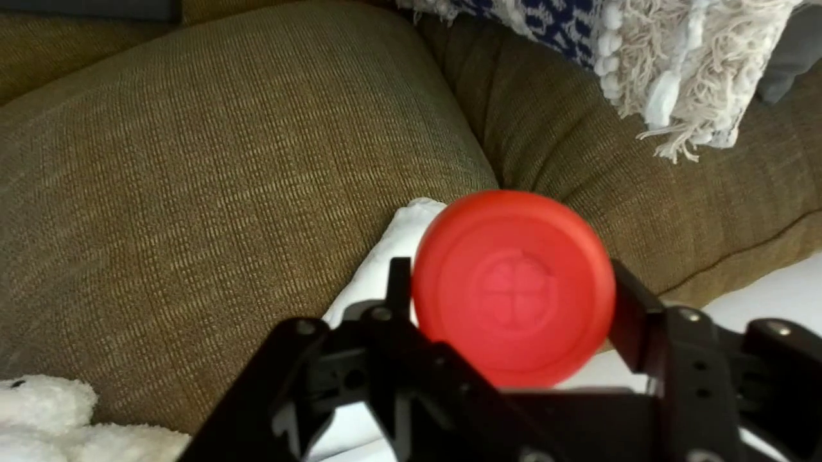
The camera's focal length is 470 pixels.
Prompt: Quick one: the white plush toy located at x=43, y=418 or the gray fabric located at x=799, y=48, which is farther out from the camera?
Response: The gray fabric.

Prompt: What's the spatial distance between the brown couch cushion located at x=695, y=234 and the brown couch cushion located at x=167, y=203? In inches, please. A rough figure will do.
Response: Around 20 inches, point to point.

